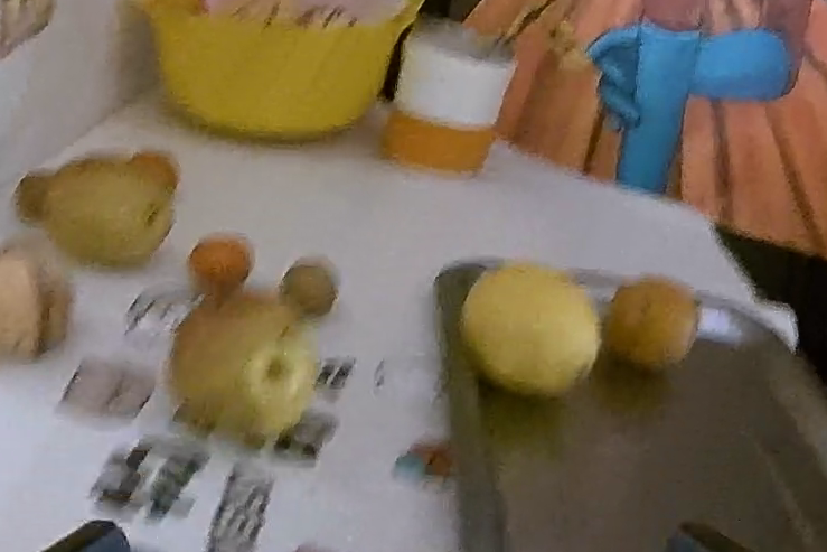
If the arm reached for the image centre instead of the yellow bowl at pixel 243,78, which way would it need to shift to reach the yellow bowl at pixel 243,78, left or right?
A. right B. left

B.

If the image is read out row by row starting from the top, is the orange-white cup at pixel 454,84 reached before the yellow-green fruit at pixel 529,321?
A. no B. yes

B.

